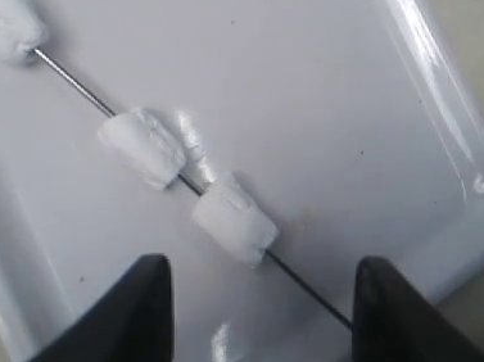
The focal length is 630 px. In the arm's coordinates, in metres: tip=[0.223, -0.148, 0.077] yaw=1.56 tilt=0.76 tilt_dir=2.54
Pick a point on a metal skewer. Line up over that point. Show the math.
Metal skewer: at (69, 77)
Spot straight below the gripper: (139, 296)
Offset right in the picture ≈ -0.025 m
Offset up in the picture ≈ 0.065 m
Picture right, in the arm's axes = (cos(yaw), sin(yaw)) = (cos(1.56), sin(1.56)) = (0.011, 1.000)
Picture up, in the arm's axes = (-sin(yaw), cos(yaw)) = (-1.000, 0.011)
Move = offset right × picture right + offset up × picture up = -0.025 × (0.011, 1.000) + 0.065 × (-1.000, 0.011) = (-0.065, -0.024) m
New position = tip + move = (0.223, -0.148) + (-0.065, -0.024) = (0.158, -0.172) m
Length of the move = √((-0.065)² + (-0.024)²) = 0.069 m
Lined up before moving (within 0.02 m)? 0.069 ≥ 0.02, so no
